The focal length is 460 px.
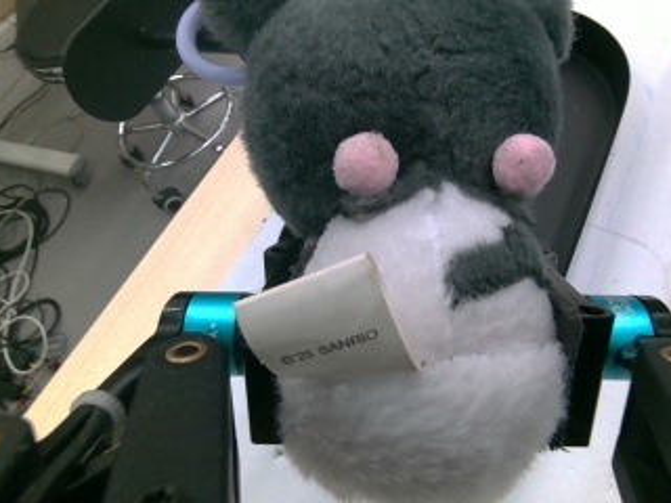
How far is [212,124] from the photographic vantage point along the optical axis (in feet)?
4.087

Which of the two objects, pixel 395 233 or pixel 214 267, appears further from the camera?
pixel 214 267

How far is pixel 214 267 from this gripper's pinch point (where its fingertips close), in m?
0.241

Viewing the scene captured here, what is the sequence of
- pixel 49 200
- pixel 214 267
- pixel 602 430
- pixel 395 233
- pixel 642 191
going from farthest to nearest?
pixel 49 200
pixel 214 267
pixel 642 191
pixel 602 430
pixel 395 233

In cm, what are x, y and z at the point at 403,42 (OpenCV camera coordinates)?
(1.0, -3.0, 6.5)

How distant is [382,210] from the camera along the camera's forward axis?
0.064m

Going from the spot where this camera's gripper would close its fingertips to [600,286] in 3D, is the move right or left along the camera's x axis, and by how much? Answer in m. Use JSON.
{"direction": "right", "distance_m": 0.129}

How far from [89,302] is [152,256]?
916 millimetres

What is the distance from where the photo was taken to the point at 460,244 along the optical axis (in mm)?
59

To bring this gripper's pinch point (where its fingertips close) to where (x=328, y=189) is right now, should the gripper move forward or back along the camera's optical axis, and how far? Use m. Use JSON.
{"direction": "back", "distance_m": 0.042}

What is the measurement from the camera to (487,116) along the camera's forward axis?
0.065 metres

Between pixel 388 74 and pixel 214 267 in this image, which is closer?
pixel 388 74

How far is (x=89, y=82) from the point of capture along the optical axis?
0.120m

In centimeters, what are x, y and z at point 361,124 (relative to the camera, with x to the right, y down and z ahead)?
(0.4, -1.8, 6.5)

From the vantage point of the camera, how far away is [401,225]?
0.061m

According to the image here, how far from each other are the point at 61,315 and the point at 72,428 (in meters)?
1.253

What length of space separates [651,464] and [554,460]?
6.63 inches

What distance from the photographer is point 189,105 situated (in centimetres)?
130.3

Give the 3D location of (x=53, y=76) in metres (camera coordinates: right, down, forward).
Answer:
(-0.512, -0.319, 0.853)

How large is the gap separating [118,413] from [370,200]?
0.156ft

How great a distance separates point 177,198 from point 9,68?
106.9cm

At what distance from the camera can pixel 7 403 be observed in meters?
1.056

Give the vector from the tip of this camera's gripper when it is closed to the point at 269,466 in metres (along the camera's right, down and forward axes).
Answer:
(-0.051, 0.106, 0.129)

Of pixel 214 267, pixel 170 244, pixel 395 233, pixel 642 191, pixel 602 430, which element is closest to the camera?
pixel 395 233

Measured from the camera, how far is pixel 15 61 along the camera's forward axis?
1706 millimetres

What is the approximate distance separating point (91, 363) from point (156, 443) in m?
0.310

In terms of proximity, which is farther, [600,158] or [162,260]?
[162,260]
